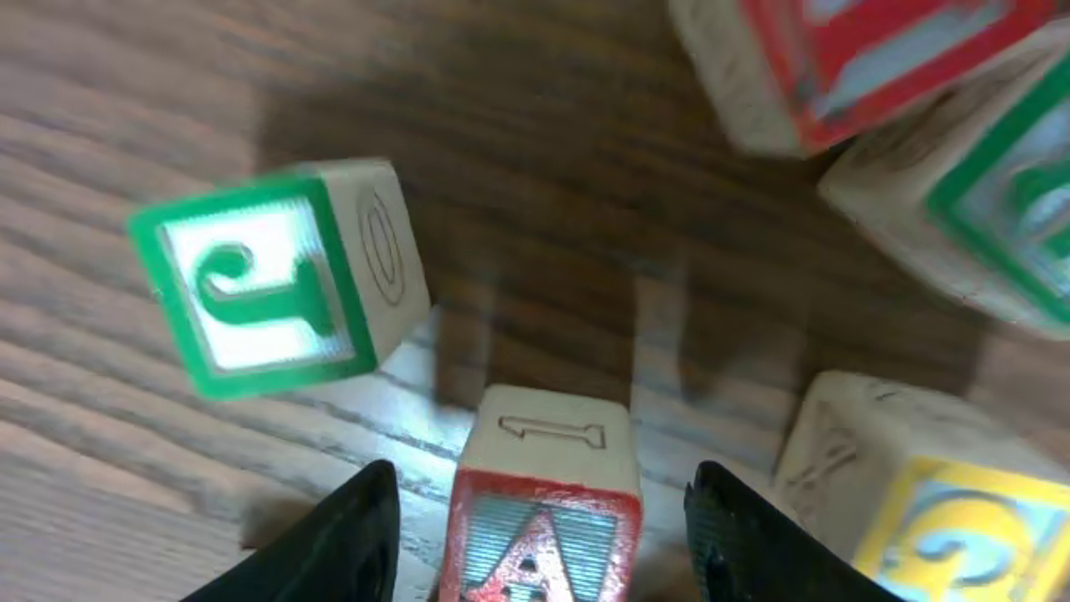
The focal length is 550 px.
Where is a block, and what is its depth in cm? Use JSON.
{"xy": [280, 258], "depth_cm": 7.5}
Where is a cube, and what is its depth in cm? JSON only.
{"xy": [920, 487], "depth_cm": 7.8}
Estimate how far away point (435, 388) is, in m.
0.113
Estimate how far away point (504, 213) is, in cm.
10.1
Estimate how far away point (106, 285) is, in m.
0.111
